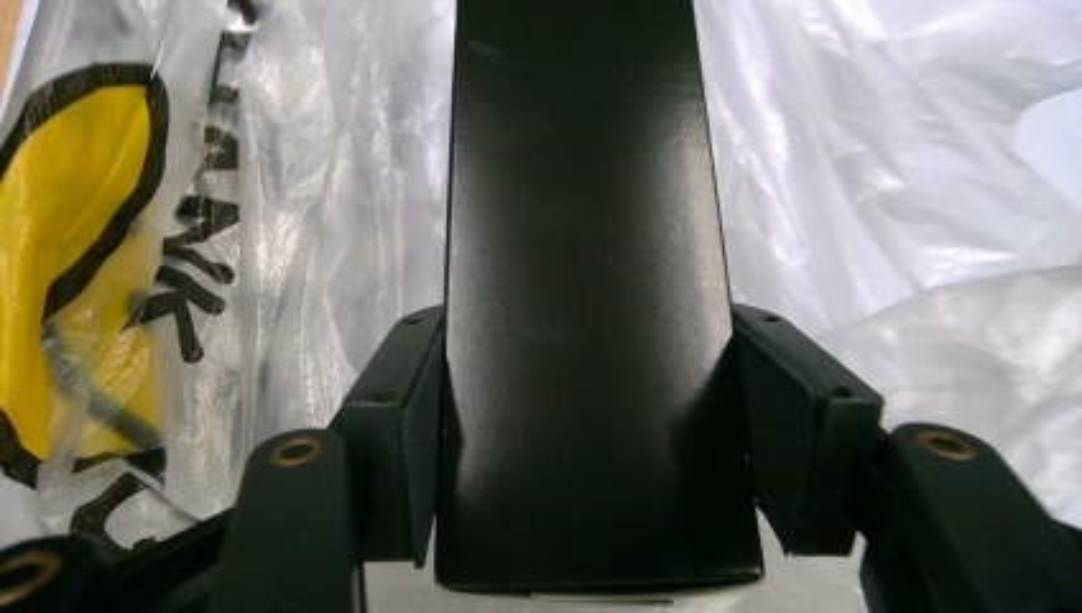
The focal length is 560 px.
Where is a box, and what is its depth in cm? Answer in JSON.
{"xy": [580, 295], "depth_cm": 9.1}
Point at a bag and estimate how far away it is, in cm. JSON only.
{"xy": [154, 231], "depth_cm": 15.1}
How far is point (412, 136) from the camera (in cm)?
19.6
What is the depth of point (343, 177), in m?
0.171
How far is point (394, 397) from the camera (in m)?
0.069
